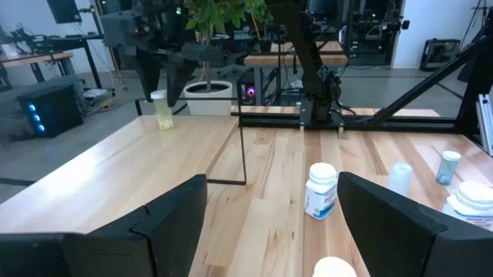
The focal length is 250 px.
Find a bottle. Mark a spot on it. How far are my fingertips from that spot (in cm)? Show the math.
Where the fingertips would meet: pixel (272, 184), depth ≈ 11.0 cm
Bottle: pixel (320, 187), depth ≈ 38.7 cm
Ahead = object depth - fingertip depth = 38.7 - 11.0 = 27.7 cm
Right of the fingertips ≈ 10.1 cm
Down from the fingertips ≈ 5.2 cm
Total distance = sqrt(ahead^2 + right^2 + down^2) = sqrt(27.7^2 + 10.1^2 + 5.2^2) = 29.9 cm
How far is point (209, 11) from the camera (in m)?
0.541
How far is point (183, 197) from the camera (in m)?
0.081
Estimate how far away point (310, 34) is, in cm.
56.0
